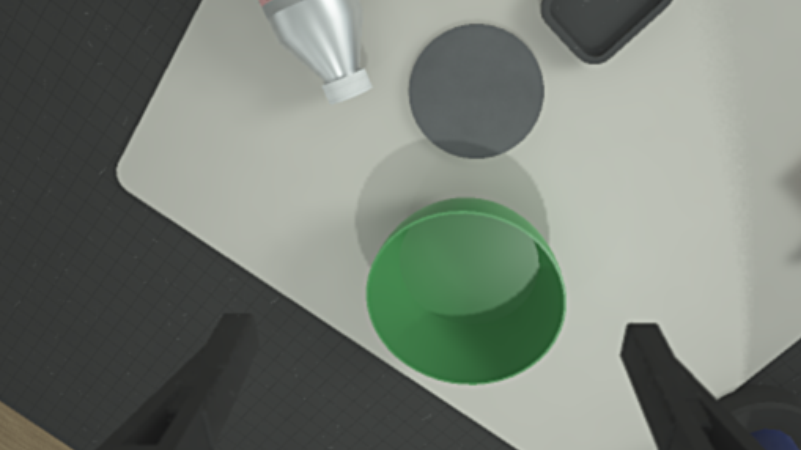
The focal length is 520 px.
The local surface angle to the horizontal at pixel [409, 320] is 72 deg.
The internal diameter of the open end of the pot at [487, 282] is 132 mm.
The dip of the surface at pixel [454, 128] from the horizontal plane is 0 deg.
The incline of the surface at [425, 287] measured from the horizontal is 0 deg.
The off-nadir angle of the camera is 26 deg.
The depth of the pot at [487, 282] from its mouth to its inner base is 53 mm.
